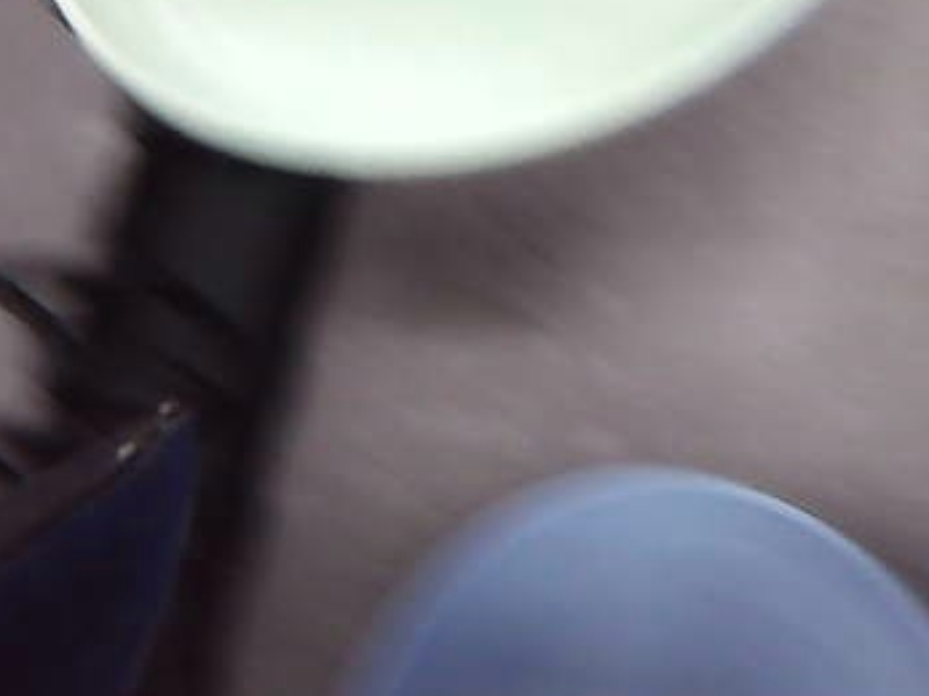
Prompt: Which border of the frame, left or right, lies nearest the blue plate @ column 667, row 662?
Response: Right.

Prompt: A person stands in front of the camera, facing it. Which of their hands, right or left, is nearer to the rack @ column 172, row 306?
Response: Right.

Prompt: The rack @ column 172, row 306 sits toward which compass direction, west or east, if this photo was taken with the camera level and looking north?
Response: West.

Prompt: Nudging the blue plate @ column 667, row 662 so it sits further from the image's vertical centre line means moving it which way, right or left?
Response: Right.

